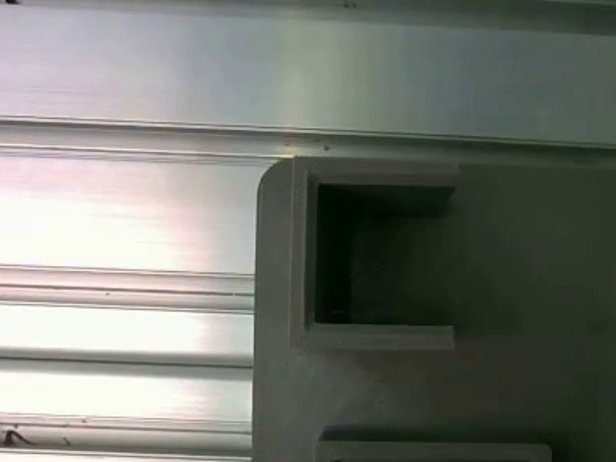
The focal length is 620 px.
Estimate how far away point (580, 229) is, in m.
0.162
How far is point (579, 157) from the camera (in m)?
0.169
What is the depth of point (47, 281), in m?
0.167
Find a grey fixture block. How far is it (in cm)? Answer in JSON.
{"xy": [347, 204], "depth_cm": 14.5}
